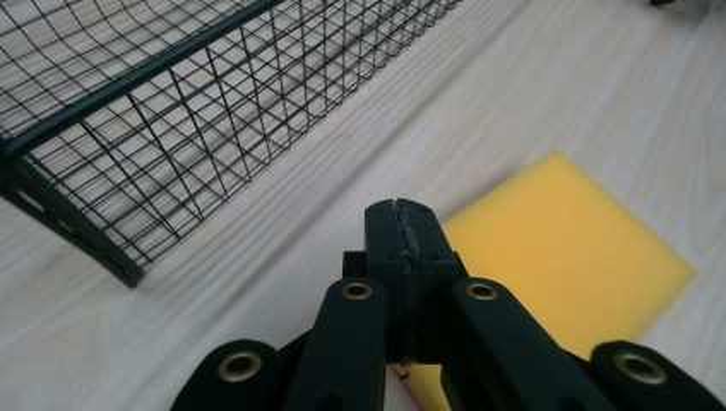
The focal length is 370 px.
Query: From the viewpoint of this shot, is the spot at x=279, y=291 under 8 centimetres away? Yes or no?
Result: No.
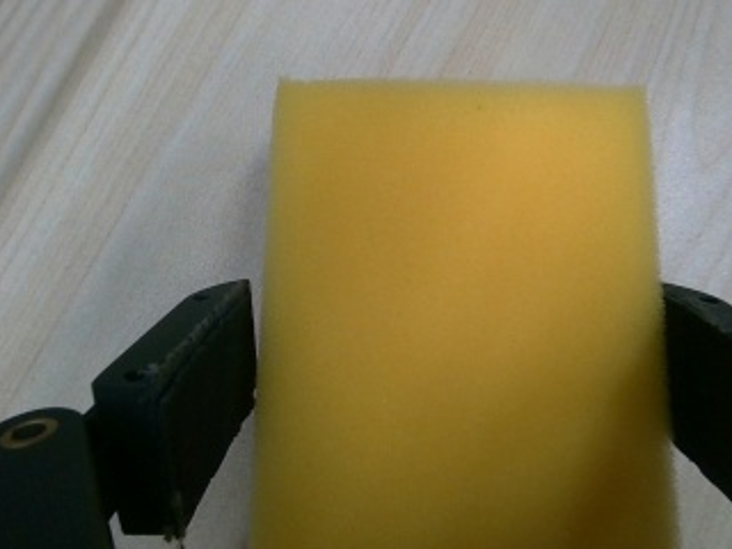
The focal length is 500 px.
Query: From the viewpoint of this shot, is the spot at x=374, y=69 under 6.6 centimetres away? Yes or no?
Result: No.
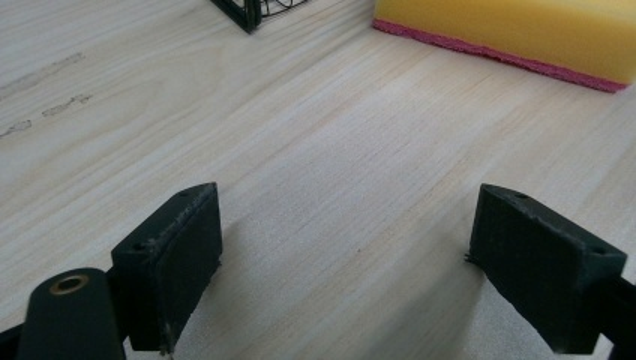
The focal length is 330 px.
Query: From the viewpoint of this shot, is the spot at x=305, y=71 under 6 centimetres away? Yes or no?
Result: No.
